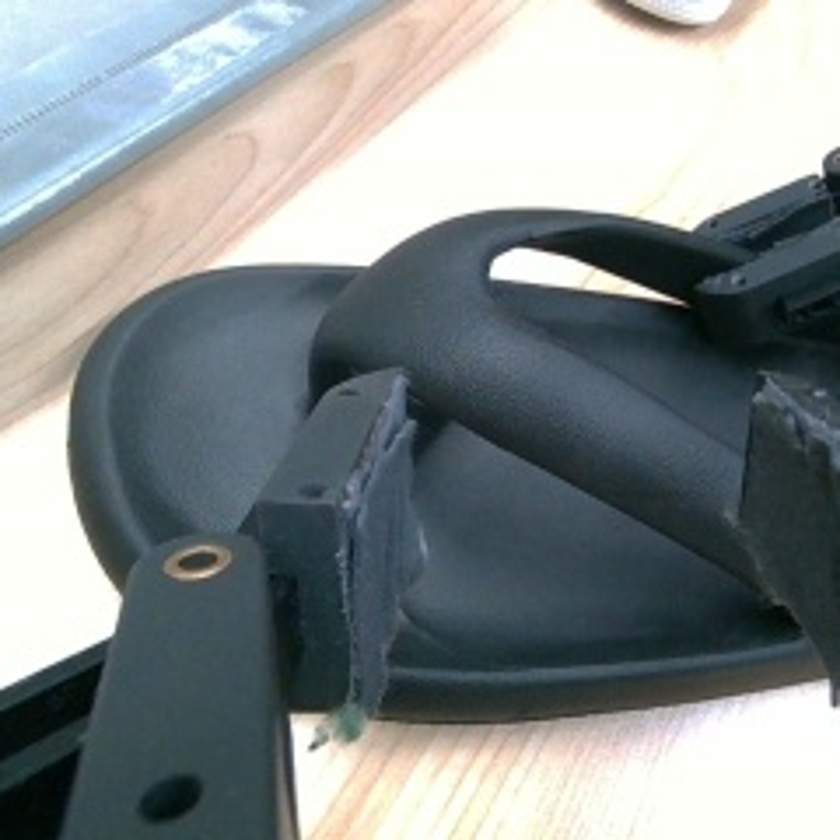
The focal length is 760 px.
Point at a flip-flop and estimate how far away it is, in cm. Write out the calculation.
Position in the image: (572, 617)
Edge pixels: (553, 211), (603, 709)
Size in pixels = √((603 - 553)² + (709 - 211)²) = 501 px
Real size ≈ 11.6 cm
Distance = focal length × real size / size in pixels = 760 × 11.6 / 501 = 17.6 cm
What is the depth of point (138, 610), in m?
0.065
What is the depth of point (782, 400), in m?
0.100
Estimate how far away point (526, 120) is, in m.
0.274
